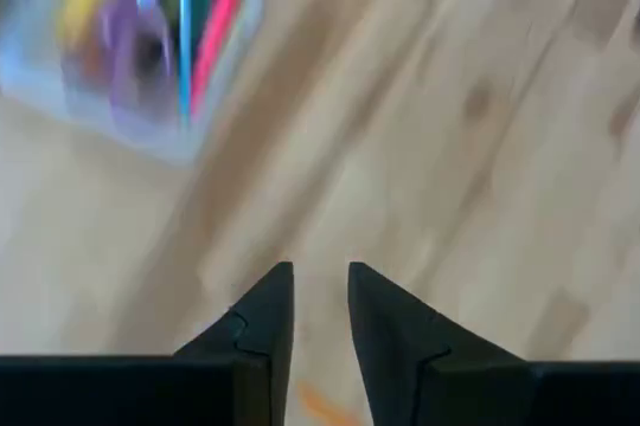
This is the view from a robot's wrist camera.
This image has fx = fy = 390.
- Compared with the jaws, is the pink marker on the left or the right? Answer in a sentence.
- Aligning the TCP with the pink marker requires a shift to the left.
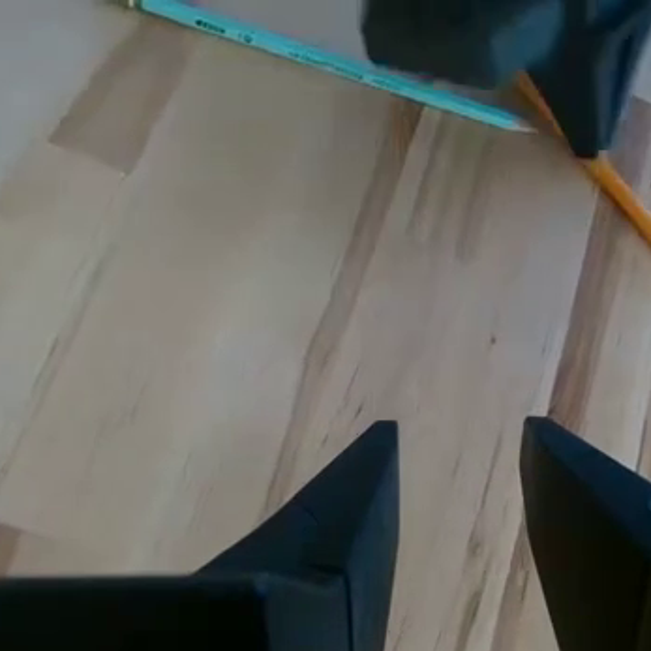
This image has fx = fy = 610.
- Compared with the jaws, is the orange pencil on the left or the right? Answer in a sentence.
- Aligning the TCP with the orange pencil requires a shift to the right.
